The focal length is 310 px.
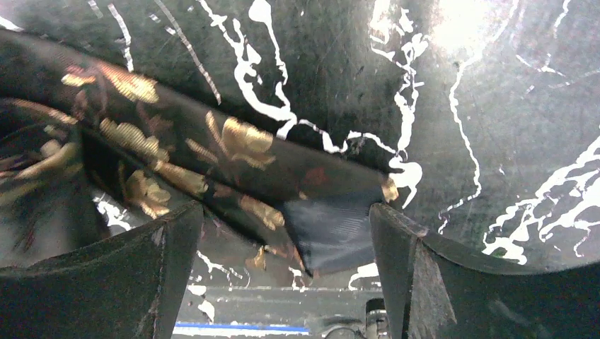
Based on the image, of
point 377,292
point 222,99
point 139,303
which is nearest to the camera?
point 139,303

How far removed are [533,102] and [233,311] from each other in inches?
9.45

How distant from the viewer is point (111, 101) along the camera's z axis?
125 mm

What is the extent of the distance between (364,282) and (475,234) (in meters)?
0.077

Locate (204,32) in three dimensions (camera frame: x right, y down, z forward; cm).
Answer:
(-3.4, -4.9, 10.6)

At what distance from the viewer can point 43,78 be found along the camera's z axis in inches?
4.75

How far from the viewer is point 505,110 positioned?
0.379 feet

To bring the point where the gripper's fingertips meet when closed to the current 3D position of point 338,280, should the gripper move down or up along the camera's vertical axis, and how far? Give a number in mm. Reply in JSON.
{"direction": "down", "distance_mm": 54}

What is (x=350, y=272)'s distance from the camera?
0.195 m

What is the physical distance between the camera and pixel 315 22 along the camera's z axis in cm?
10.1

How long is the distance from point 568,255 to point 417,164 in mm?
112

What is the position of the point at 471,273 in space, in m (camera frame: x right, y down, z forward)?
(0.036, 0.021, 0.063)

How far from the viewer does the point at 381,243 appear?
5.09 inches

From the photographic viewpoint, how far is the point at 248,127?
12.8 cm

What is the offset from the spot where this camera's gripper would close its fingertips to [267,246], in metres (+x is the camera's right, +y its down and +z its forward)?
(-0.012, 0.026, 0.030)

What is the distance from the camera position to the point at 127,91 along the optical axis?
0.122 metres

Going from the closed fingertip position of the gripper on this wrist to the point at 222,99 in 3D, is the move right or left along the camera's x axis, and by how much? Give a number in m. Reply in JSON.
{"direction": "left", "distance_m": 0.023}

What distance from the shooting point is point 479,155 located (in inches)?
5.12

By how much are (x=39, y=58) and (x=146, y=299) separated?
10.0 centimetres

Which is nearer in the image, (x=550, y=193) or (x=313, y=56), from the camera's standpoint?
(x=313, y=56)

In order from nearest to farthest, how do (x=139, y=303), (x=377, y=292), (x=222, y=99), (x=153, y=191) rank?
(x=139, y=303) → (x=222, y=99) → (x=153, y=191) → (x=377, y=292)

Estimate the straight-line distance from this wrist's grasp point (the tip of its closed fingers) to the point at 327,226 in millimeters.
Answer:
28

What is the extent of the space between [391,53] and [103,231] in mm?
160

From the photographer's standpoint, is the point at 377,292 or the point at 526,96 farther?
the point at 377,292

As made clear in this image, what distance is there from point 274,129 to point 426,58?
6.4cm

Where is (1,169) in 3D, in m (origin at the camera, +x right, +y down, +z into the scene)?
(-0.111, -0.001, 0.113)

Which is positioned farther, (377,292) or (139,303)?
(377,292)
